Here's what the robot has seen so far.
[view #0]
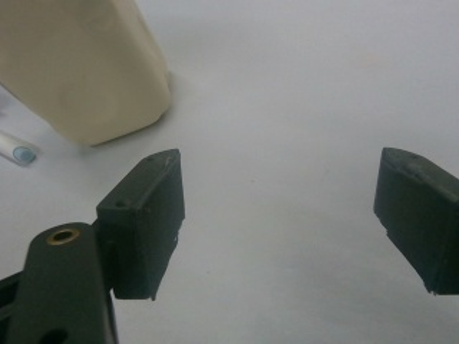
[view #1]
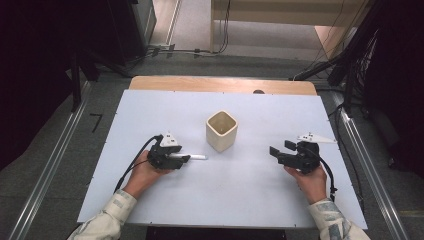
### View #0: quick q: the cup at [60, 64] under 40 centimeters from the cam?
yes

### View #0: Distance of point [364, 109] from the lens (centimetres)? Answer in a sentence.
The estimated depth of point [364, 109] from the camera is 18.6 centimeters.

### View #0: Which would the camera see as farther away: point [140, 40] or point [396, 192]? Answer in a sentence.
Between point [140, 40] and point [396, 192], the greater distance from the camera belongs to point [140, 40].

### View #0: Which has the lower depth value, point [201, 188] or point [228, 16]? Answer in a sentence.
Out of point [201, 188] and point [228, 16], closest to the camera is point [201, 188].

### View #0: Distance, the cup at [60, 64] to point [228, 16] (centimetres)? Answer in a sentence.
The real-world distance between the cup at [60, 64] and point [228, 16] is approximately 16.9 centimeters.

